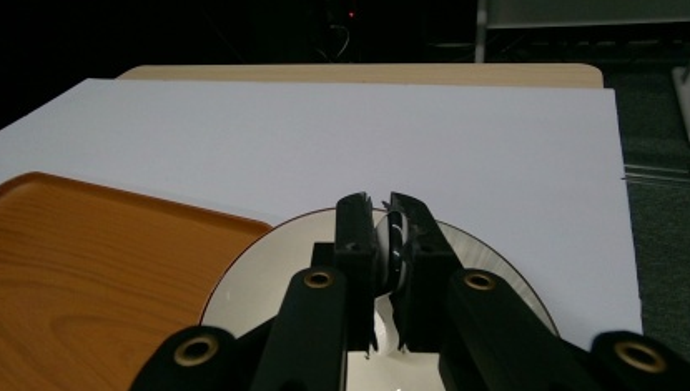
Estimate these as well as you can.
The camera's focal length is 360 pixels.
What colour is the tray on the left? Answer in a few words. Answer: orange-brown
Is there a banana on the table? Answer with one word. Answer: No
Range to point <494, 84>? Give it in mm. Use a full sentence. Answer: Relative to the camera, point <494, 84> sits at a depth of 413mm.
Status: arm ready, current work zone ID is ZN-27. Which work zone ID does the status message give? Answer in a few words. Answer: ZN-27
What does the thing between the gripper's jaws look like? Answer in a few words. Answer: a thin, shiny white and dark object
